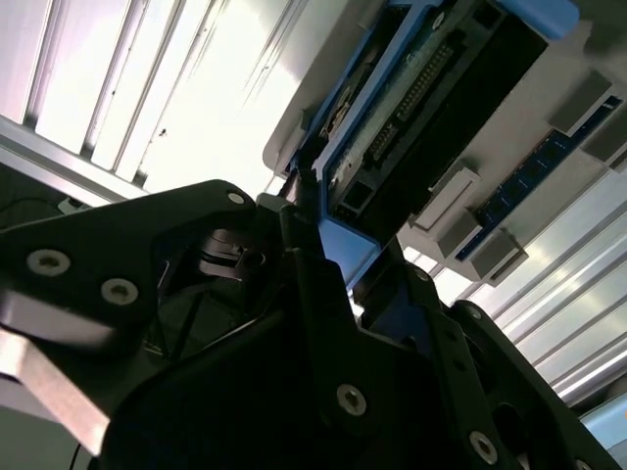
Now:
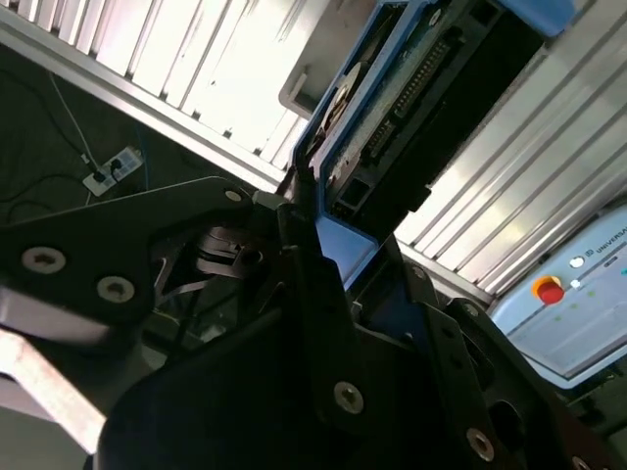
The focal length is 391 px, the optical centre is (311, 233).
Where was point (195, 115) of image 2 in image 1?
[138, 178]
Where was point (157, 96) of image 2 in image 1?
[77, 153]
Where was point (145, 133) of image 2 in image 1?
hidden
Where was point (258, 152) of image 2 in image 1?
hidden
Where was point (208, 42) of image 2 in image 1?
[148, 73]
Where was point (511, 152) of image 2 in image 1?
[615, 231]
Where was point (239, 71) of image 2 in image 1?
[201, 117]
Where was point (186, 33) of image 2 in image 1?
[113, 59]
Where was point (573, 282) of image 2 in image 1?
out of view
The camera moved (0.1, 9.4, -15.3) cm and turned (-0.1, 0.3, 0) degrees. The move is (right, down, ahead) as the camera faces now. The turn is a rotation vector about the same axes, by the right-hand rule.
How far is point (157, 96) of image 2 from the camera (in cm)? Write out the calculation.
Match in image 1: (77, 153)
Lens distortion: small
Without the rotation = (77, 153) rotated by (0.1, -0.3, 0) degrees = (74, 152)
Parallax in x = 74 − 157 = -83 px
Pixels from centre = 74 − 311 = -237 px
Depth = (focal length × move right − pixels from centre × move ahead) / parallax = (391 × 0.1 − (-237) × (-15.3)) / (-83) = (39.1 − 3626.1) / (-83) = -3587 / (-83) = 43.2 cm
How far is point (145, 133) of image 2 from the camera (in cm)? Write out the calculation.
Match in image 1: hidden, so can't triangulate
Estimated depth ≈ 129.2 cm
